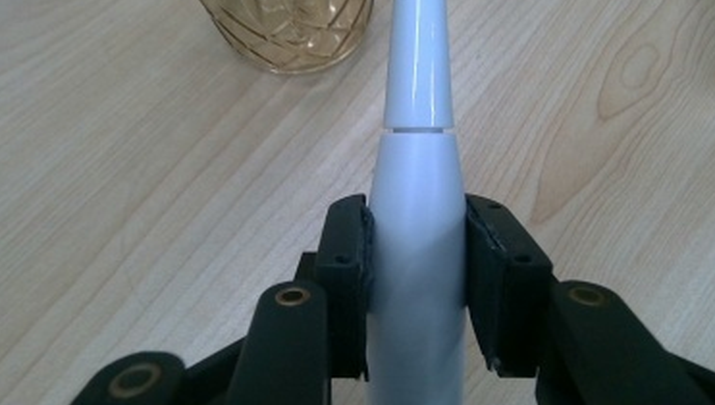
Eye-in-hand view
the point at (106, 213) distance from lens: 17 centimeters
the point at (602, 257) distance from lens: 17 centimeters
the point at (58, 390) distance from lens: 16 centimeters
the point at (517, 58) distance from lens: 18 centimeters
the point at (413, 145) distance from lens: 9 centimeters
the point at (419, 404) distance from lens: 9 centimeters
